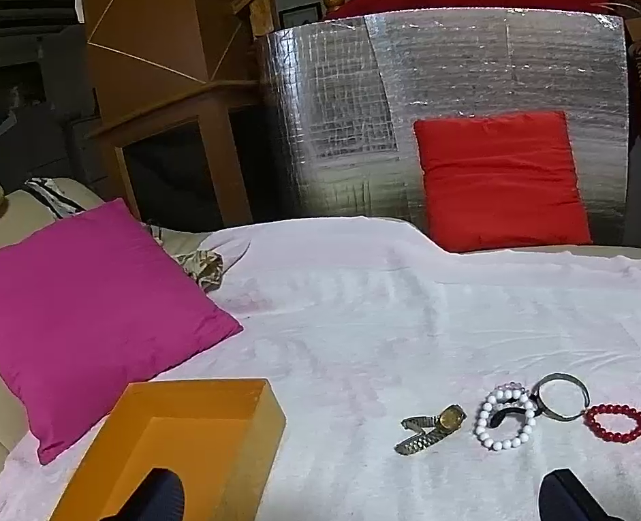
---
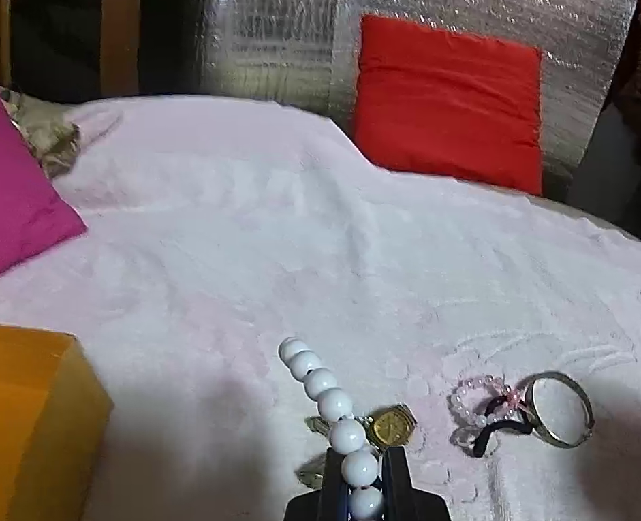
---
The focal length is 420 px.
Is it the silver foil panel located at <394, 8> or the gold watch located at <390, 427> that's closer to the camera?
The gold watch
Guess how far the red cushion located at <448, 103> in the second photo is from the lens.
76.6 cm
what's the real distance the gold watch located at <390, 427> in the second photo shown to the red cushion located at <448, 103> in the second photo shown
70.4 cm
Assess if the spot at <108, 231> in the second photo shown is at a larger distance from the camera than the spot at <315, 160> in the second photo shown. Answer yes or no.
No
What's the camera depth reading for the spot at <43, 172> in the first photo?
368.7 cm
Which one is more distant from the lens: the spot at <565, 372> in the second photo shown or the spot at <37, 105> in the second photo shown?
The spot at <37, 105> in the second photo shown
